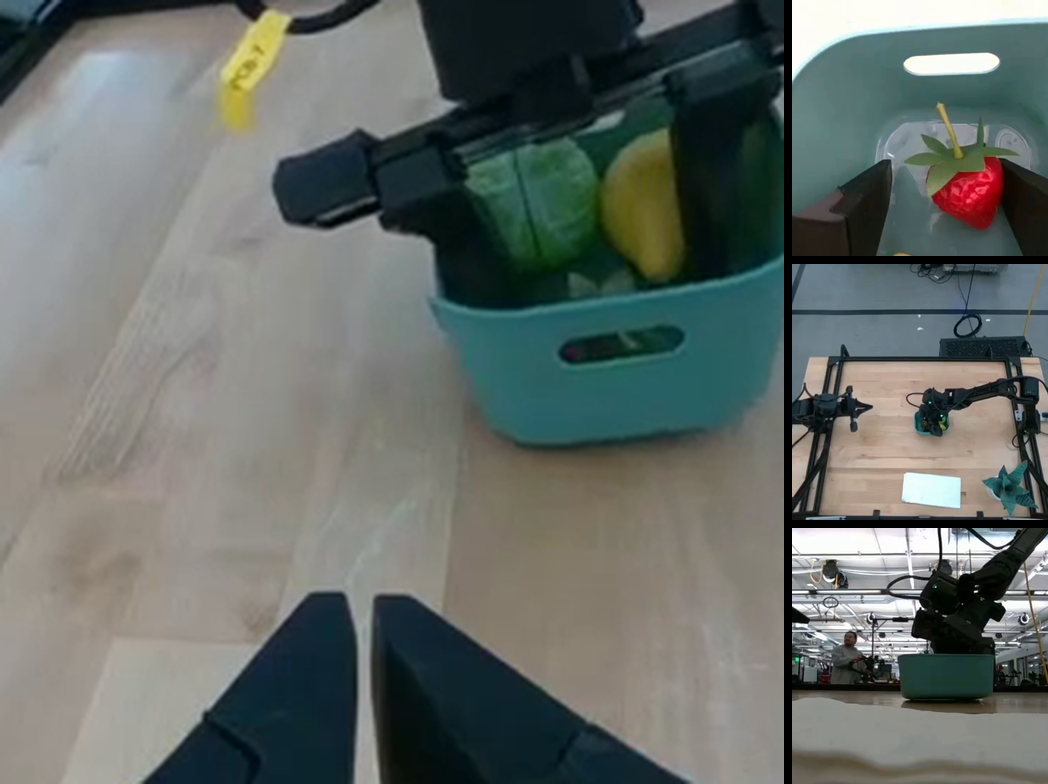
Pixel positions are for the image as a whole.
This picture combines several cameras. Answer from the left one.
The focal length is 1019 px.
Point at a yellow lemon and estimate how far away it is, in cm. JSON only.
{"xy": [641, 202], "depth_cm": 32.2}
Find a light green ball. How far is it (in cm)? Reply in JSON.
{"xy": [538, 211], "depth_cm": 32.7}
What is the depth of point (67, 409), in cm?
38.7
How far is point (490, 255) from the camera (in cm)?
33.4
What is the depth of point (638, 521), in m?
0.30
